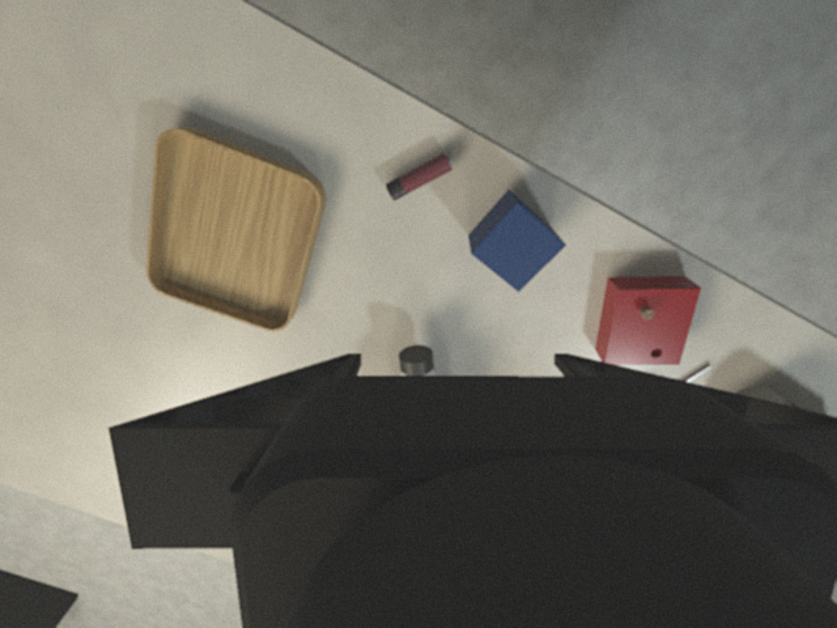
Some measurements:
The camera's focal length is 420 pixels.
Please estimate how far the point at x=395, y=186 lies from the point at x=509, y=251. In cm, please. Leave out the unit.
10
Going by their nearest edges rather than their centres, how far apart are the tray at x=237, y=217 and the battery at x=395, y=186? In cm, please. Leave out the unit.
5
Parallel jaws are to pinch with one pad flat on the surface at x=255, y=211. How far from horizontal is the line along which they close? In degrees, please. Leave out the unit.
90
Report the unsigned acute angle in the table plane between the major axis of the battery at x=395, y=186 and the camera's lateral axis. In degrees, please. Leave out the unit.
28
